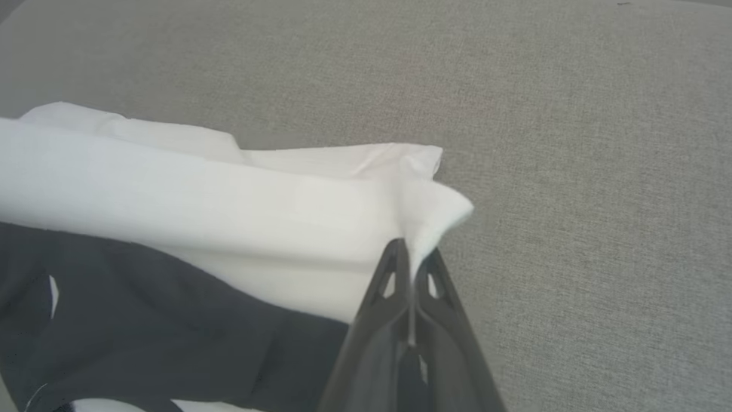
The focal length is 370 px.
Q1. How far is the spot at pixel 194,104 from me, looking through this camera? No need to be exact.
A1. about 0.33m

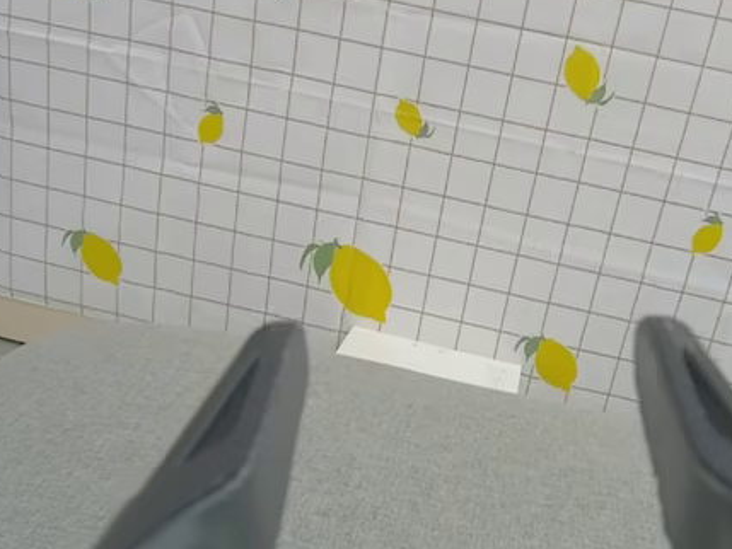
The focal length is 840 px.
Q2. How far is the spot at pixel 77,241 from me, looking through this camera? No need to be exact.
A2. about 1.11m

